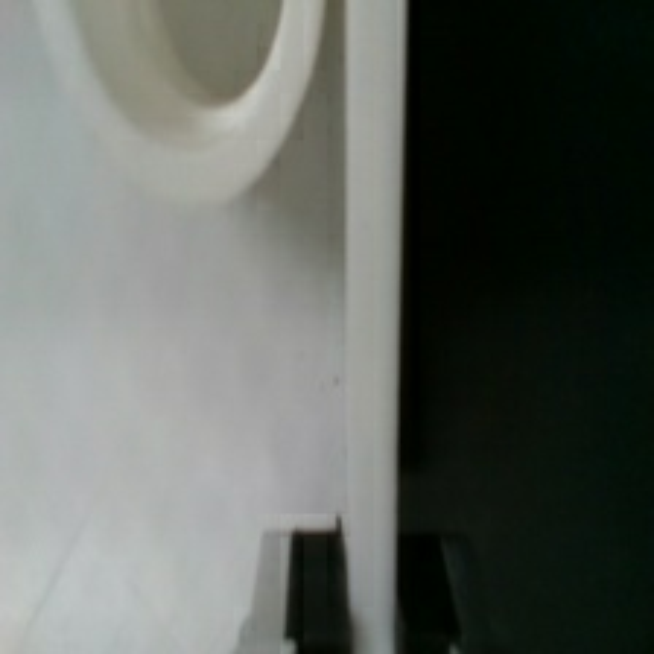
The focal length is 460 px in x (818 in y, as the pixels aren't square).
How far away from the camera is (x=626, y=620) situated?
0.348ft

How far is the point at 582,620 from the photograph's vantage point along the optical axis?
106mm
